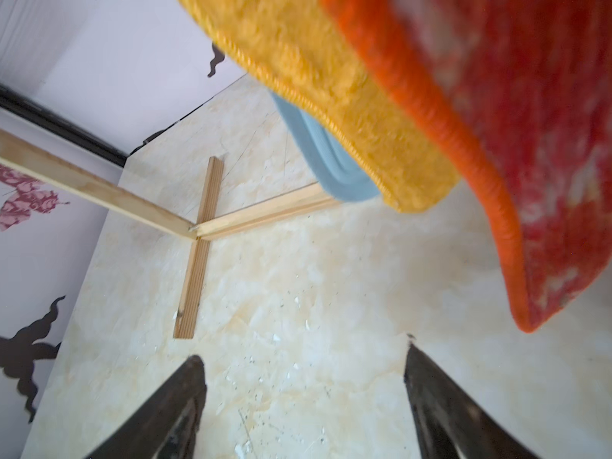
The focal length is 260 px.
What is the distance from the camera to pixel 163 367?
1.211ft

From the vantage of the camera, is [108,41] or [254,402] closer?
[254,402]

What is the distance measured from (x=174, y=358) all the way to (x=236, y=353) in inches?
4.89

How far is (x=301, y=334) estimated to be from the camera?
26.3cm

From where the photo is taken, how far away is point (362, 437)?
206mm

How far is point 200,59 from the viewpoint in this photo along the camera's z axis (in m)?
0.546

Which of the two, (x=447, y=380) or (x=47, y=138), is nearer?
(x=447, y=380)

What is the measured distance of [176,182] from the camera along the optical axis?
534 millimetres

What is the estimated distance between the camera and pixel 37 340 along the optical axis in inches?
24.40

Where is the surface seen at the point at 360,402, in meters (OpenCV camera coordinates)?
(0.044, 0.131, 0.215)

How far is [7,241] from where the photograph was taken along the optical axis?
0.602m

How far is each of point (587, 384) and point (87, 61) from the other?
2.887 feet

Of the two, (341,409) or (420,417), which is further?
(341,409)

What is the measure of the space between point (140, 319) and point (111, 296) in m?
0.148

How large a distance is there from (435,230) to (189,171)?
1.545ft

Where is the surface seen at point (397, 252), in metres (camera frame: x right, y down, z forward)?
(0.084, 0.019, 0.236)

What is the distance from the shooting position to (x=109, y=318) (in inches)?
19.87
